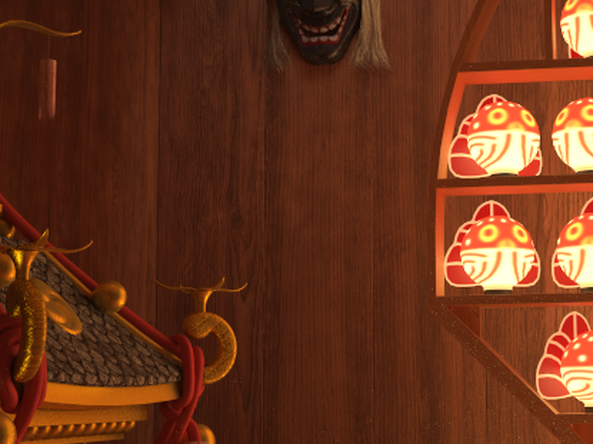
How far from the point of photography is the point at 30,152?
2.56m

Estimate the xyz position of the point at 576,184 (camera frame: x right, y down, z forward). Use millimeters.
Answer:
(516, -70, 2299)

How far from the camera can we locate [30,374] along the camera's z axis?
4.15 ft

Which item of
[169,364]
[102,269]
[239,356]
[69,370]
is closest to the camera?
[69,370]

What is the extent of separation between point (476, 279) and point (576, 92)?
792 millimetres

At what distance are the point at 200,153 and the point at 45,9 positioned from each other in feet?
2.10

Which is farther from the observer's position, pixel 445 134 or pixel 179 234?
pixel 179 234

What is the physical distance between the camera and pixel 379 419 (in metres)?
2.96

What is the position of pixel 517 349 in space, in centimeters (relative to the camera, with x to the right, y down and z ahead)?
(51, 30, 289)

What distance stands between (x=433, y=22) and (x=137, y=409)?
162cm

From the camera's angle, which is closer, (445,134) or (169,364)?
(169,364)

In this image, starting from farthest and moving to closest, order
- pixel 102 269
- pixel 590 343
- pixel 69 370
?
pixel 102 269
pixel 590 343
pixel 69 370

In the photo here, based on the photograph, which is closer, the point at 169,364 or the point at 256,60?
the point at 169,364

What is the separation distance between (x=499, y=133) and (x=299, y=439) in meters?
1.03

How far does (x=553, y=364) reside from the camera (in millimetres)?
2329

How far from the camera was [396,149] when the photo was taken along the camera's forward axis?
303 centimetres

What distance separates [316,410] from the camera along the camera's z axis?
300cm

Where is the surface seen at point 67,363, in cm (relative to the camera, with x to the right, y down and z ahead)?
(-25, 16, 144)

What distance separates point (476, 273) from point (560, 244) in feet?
0.54

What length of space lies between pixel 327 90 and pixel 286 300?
0.52m

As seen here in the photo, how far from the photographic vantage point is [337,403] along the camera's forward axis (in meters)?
2.99

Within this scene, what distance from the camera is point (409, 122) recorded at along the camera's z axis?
119 inches

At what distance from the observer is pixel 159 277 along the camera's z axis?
315cm
